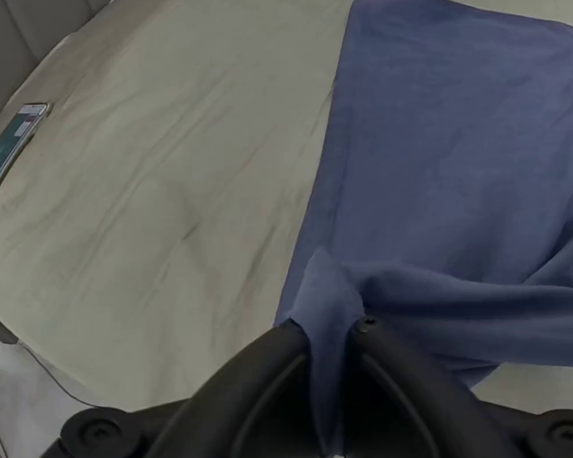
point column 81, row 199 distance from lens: 25.0 cm
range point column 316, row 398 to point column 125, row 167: 24.4 cm
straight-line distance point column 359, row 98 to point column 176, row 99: 17.6 cm
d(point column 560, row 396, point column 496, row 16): 38.3 cm
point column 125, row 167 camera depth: 25.9 cm
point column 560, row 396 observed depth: 13.0 cm
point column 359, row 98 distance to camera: 25.2 cm
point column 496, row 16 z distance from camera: 26.6 cm
